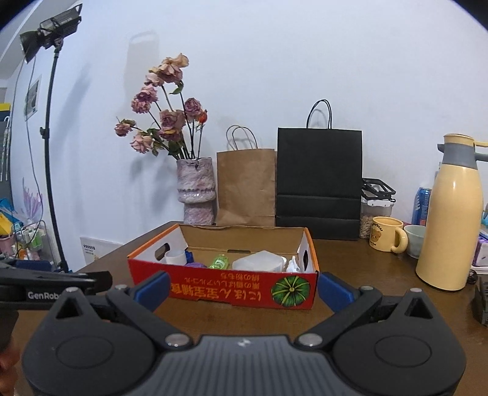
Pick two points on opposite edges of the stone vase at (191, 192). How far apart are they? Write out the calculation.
Real size: about 12.8 cm
Edge pixels: (178, 193), (215, 191)
Size in pixels = sqrt((215 - 178)^2 + (193 - 191)^2) = 37 px
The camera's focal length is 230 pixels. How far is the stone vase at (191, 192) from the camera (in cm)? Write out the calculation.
Depth = focal length * real size / size in pixels = 230 * 12.8 / 37 = 79.6 cm
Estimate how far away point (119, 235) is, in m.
1.057
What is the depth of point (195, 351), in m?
0.050
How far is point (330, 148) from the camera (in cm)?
60.2
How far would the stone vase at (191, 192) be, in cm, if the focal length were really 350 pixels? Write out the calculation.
Depth = focal length * real size / size in pixels = 350 * 12.8 / 37 = 121.1 cm
